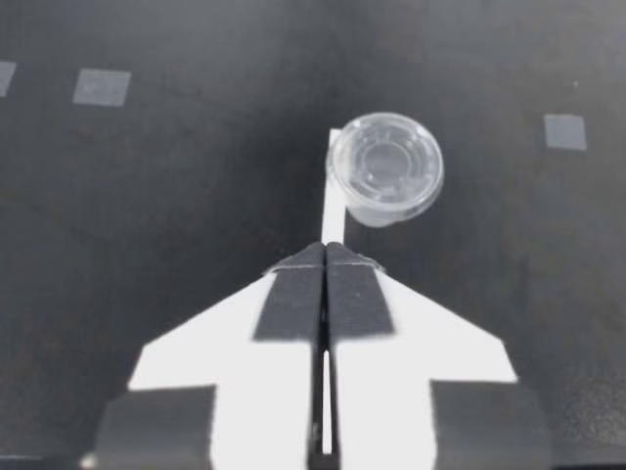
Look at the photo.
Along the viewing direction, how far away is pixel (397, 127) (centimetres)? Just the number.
24.9
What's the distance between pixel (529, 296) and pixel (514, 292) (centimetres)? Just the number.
0.7
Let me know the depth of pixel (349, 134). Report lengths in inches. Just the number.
9.7
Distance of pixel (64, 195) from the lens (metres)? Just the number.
0.267
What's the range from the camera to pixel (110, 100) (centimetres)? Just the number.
28.6
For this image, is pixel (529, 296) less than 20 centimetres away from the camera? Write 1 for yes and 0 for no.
0
